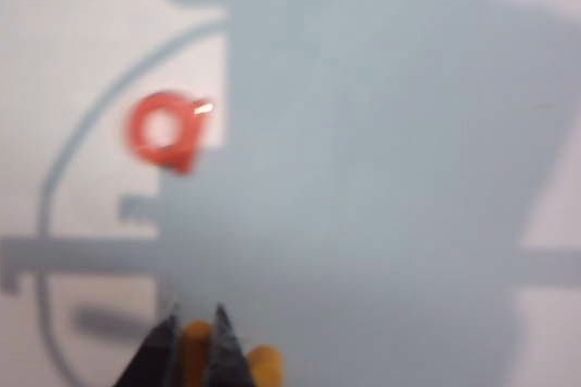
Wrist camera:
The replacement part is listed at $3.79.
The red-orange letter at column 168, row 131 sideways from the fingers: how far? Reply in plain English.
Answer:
0.013 m to the left to line up with the red-orange letter at column 168, row 131.
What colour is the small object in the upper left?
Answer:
It is red-orange.
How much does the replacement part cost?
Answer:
The replacement part costs $3.79.
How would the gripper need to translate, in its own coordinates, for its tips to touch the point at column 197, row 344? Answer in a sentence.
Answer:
It's 0.000 m to the right, 0.006 m down and 0.001 m back.
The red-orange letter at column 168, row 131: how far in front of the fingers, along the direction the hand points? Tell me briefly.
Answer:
Still 0.058 m.
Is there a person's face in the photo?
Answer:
No, there isn't.
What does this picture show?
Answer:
It is a blurry view of a small ring-like piece with a pointed corner on a pale surface covered in shadows, with dark gripper tips at the bottom edge.
